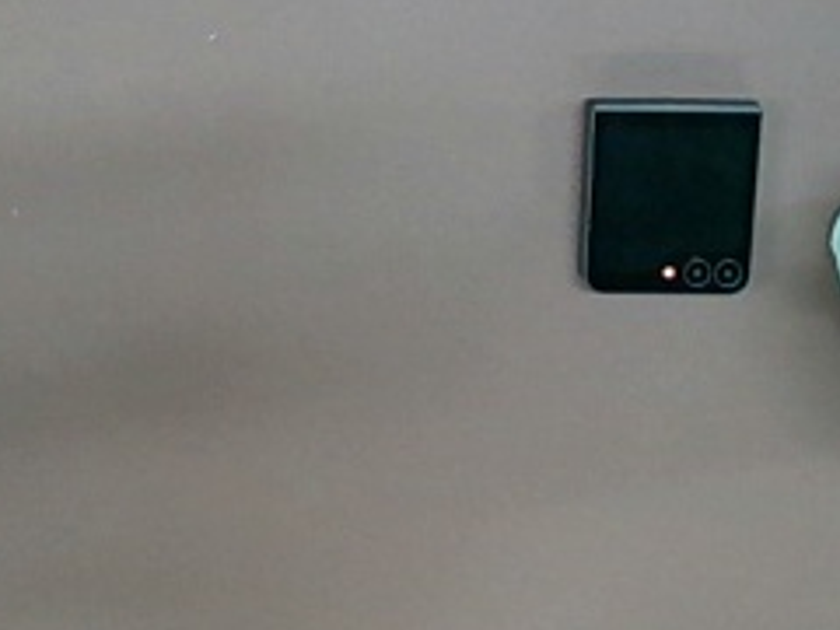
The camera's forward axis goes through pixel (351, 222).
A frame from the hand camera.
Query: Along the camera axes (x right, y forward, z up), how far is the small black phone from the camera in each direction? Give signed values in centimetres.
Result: (13.8, 57.6, 1.2)
